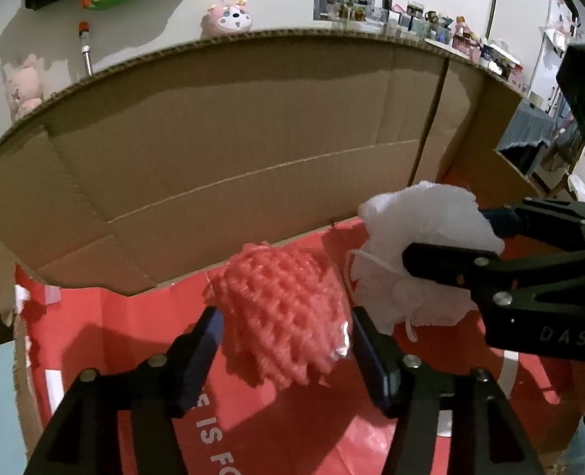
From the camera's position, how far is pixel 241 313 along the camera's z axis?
109 millimetres

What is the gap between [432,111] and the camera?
14.2cm

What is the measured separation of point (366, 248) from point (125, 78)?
151 mm

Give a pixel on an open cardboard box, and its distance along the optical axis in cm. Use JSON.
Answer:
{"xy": [241, 132], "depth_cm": 10.7}

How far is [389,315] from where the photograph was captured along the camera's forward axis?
13.8 cm

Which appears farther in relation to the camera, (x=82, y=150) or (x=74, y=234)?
(x=74, y=234)

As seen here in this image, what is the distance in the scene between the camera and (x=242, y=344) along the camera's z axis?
109mm

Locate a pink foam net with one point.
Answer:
(283,315)

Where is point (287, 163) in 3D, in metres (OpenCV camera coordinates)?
(-0.002, -0.040, 0.133)

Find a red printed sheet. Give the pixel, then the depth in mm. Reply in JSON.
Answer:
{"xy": [125, 332], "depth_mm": 128}

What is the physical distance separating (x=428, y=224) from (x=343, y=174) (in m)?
0.06

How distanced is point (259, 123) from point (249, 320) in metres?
0.09

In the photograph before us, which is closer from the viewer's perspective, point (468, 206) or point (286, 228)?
point (468, 206)

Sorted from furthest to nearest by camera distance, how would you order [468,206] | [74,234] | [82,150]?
[468,206]
[74,234]
[82,150]

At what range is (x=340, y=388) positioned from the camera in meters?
0.12

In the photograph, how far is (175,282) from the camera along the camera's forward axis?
160mm

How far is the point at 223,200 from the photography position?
0.13 meters

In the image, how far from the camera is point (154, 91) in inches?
2.95

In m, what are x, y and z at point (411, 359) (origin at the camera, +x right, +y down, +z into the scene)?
(0.042, 0.042, 0.076)

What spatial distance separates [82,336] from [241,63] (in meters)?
0.16
